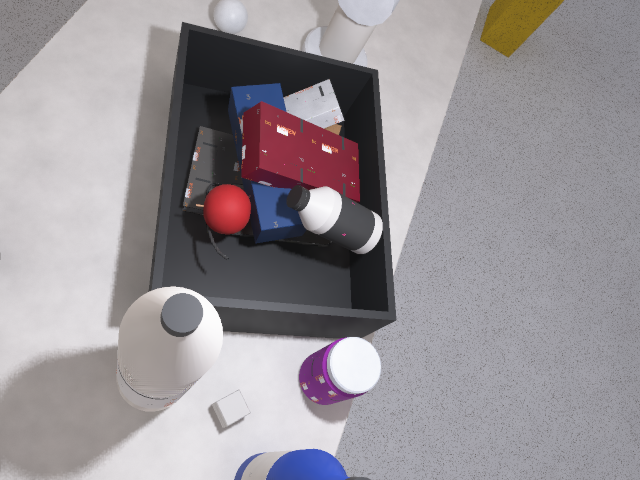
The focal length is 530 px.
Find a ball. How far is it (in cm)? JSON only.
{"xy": [230, 16], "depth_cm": 85.6}
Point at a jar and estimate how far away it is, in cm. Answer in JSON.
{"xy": [340, 371], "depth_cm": 61.9}
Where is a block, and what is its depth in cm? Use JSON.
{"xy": [231, 408], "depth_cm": 64.4}
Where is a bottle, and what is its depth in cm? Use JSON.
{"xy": [166, 346], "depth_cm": 40.9}
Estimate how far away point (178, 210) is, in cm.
74.8
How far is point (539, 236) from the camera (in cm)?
190.5
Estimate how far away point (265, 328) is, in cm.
69.8
